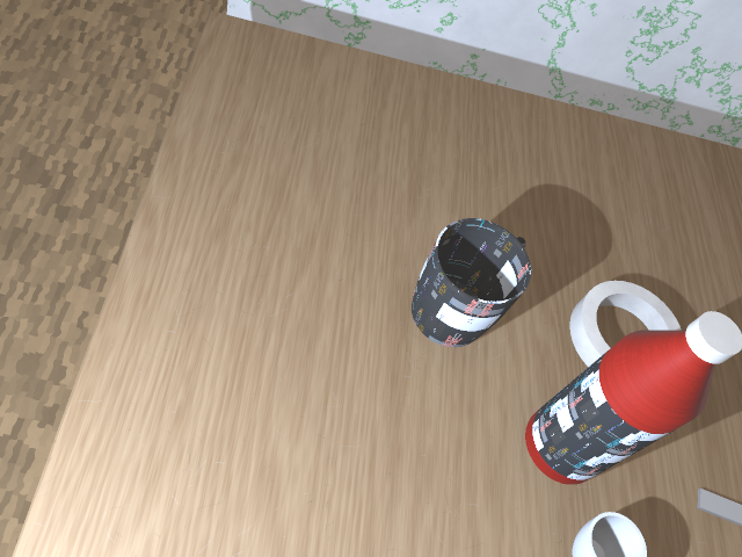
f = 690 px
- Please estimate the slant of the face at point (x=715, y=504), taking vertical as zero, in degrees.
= 90
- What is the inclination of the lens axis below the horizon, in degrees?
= 55
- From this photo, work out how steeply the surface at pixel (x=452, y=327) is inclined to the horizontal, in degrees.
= 86
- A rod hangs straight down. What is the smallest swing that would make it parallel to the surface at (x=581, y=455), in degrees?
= 0
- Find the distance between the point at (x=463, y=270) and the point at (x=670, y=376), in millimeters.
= 237
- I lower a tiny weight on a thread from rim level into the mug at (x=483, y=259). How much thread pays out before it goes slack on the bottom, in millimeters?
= 86
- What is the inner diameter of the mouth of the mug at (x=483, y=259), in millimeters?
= 79
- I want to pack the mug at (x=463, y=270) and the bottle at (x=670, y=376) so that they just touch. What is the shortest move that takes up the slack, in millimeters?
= 76
